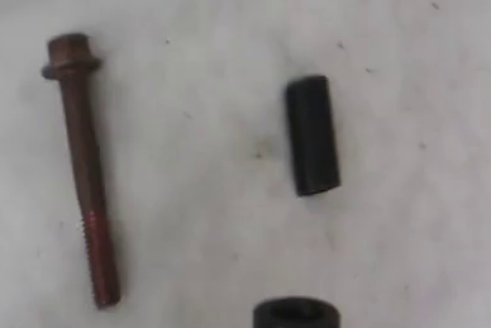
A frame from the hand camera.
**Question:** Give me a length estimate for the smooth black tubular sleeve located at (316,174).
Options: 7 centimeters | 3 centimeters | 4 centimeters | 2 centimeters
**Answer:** 4 centimeters

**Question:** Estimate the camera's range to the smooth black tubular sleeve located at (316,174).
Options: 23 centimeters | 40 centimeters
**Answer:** 23 centimeters

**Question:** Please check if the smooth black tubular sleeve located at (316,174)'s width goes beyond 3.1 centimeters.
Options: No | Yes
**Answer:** No

